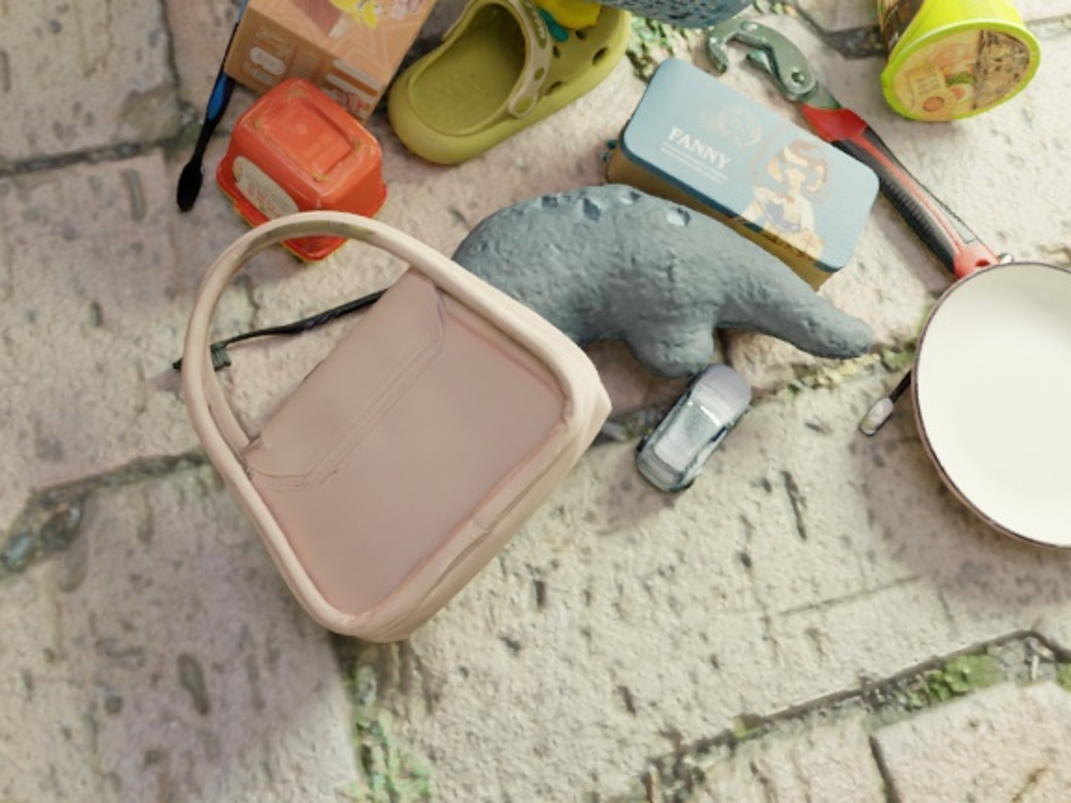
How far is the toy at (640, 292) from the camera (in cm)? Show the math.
Edge pixels: (489, 215), (856, 358)
Real size across the view: about 24.0 cm
Apparent size = sqrt((856 - 489)^2 + (358 - 215)^2) = 394 px
Focal length: about 1710 px
Distance = focal length * real size / apparent size = 1710 * 24.0 / 394 = 104.2 cm
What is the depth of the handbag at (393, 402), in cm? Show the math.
Edge pixels: (215, 258), (502, 548)
Real size across the view: about 22.7 cm
Apparent size = sqrt((502 - 215)^2 + (548 - 258)^2) = 408 px
Distance = focal length * real size / apparent size = 1710 * 22.7 / 408 = 95.1 cm
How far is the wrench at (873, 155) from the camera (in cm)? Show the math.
Edge pixels: (716, 25), (992, 264)
Real size across the view: about 25.3 cm
Apparent size = sqrt((992 - 716)^2 + (264 - 25)^2) = 365 px
Distance = focal length * real size / apparent size = 1710 * 25.3 / 365 = 118.5 cm
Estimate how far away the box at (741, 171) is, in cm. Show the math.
Edge pixels: (632, 112), (863, 232)
Real size across the view: about 17.0 cm
Apparent size = sqrt((863 - 632)^2 + (232 - 112)^2) = 260 px
Distance = focal length * real size / apparent size = 1710 * 17.0 / 260 = 111.8 cm
